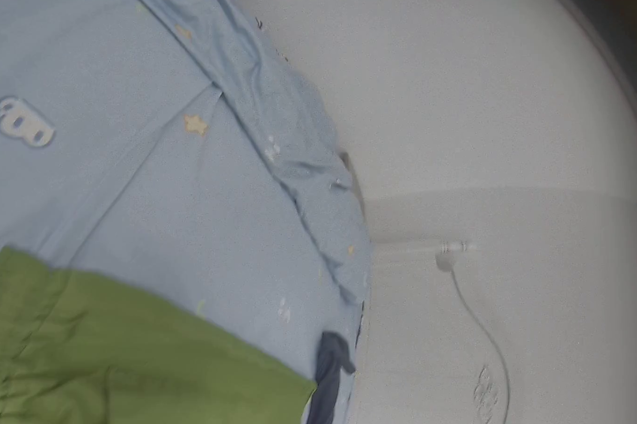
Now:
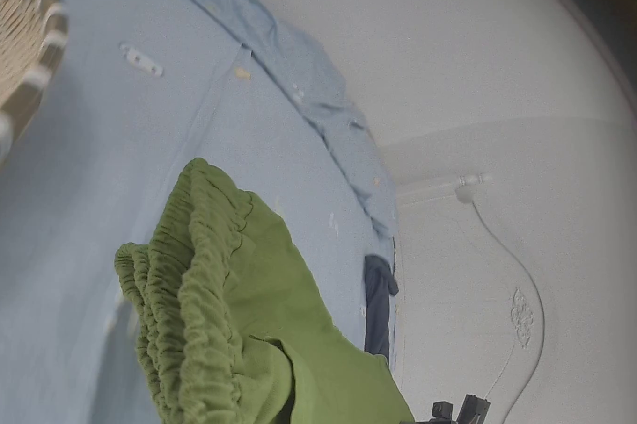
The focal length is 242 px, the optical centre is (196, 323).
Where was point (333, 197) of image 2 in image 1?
[291, 276]
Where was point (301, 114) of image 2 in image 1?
[272, 173]
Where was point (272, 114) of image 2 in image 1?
[225, 180]
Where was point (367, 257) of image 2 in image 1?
[324, 335]
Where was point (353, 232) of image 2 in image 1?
[310, 311]
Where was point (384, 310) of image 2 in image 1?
[332, 394]
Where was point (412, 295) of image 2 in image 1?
[375, 361]
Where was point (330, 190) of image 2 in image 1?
[289, 267]
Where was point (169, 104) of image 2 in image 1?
[44, 194]
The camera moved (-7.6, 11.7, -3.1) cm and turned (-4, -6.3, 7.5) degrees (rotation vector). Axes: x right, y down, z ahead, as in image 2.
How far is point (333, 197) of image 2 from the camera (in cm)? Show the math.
In image 1: (291, 276)
Lens distortion: too large to triangulate
Estimated depth ≈ 41.9 cm
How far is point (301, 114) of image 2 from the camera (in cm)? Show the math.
In image 1: (272, 173)
Lens distortion: too large to triangulate
Estimated depth ≈ 37.1 cm
